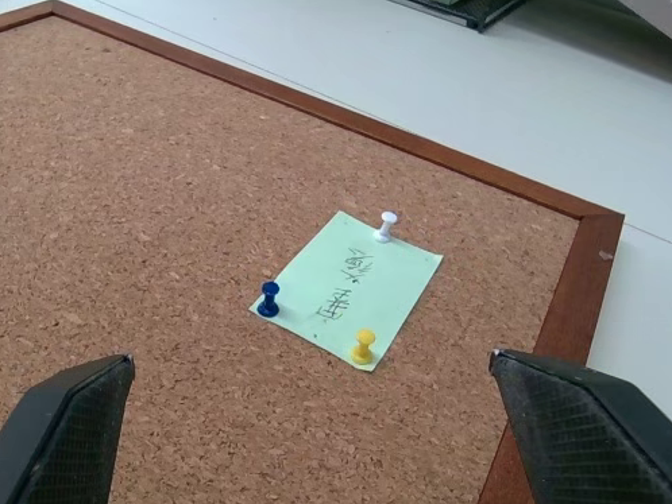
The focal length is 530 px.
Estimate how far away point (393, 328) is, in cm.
19.6
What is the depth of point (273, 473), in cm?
15.3
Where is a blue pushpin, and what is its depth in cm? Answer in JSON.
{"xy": [269, 307], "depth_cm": 19.4}
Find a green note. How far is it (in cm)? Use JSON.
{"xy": [350, 282], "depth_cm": 20.9}
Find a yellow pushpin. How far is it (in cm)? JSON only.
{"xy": [362, 355], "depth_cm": 18.2}
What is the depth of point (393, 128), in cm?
29.4
